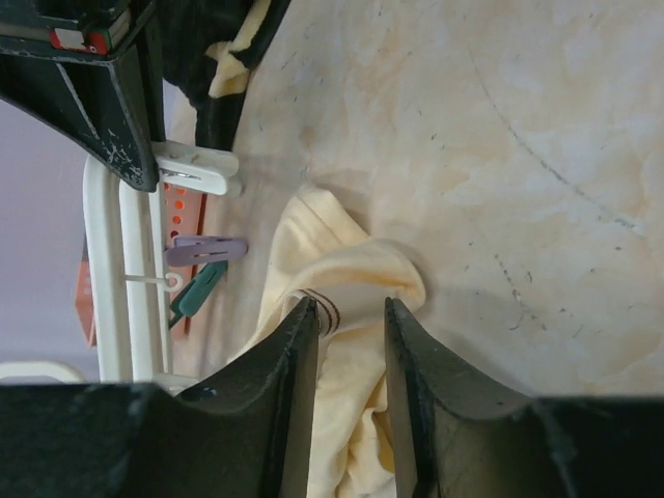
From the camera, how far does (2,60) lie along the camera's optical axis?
0.187 metres

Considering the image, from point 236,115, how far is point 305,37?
11.4 cm

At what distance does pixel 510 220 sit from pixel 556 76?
0.169 feet

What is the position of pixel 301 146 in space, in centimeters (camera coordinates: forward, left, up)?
(29.9, 2.0, 6.8)

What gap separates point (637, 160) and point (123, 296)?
9.74 inches

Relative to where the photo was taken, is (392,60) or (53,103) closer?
(53,103)

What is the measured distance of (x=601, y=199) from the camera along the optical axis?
132 millimetres

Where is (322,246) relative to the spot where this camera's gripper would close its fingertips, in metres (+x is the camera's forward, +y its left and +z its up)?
(0.064, 0.011, 0.021)

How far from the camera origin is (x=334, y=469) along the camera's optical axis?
19.1 centimetres

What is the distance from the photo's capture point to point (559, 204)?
0.469ft

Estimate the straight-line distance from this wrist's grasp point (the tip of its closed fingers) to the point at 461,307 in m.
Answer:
0.049

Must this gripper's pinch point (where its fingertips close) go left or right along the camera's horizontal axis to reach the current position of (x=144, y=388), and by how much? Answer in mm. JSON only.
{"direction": "left", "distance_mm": 22}

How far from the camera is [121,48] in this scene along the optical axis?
17.8 centimetres

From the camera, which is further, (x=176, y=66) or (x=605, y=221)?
(x=176, y=66)

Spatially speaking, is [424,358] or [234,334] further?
[234,334]

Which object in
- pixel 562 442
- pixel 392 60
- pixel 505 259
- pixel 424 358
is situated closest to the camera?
pixel 562 442

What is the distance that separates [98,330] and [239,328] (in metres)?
0.112

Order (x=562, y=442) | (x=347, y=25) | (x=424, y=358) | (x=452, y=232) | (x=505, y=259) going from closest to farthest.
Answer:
(x=562, y=442), (x=424, y=358), (x=505, y=259), (x=452, y=232), (x=347, y=25)

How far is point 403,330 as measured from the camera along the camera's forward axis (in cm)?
11.0

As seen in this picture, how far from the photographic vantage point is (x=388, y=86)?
0.228 metres

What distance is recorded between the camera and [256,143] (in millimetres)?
366

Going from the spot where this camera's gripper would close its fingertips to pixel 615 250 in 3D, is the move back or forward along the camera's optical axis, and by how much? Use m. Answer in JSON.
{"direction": "back", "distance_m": 0.022}

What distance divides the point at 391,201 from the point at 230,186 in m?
0.084

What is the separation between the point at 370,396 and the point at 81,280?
0.565 metres

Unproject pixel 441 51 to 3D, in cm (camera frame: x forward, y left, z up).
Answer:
(19.9, -4.9, 8.9)

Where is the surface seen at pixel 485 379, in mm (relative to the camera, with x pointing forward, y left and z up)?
(78, -27, -23)

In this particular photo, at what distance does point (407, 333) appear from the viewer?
10.7cm
